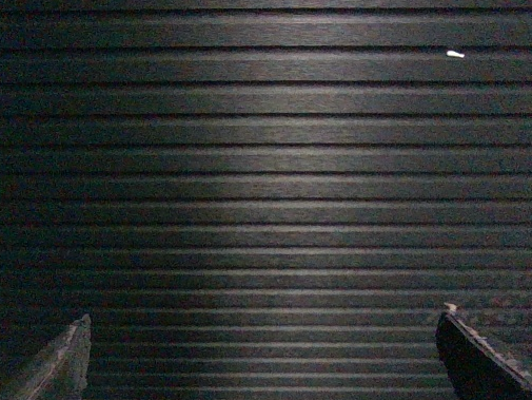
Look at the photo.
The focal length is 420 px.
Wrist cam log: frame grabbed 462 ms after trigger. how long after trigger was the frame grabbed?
462 ms
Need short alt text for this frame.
Dark ridged surface, dimly lit
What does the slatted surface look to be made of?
It looks like dark metal or plastic, but it's hard to be sure in this light.
Straight-line distance, gripper fingertips to the tiny white fleck located at 455,54? Tell me briefly.
My estimate: 284 millimetres.
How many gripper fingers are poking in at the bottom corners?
Two are visible, one in each bottom corner.
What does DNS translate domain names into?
IP addresses
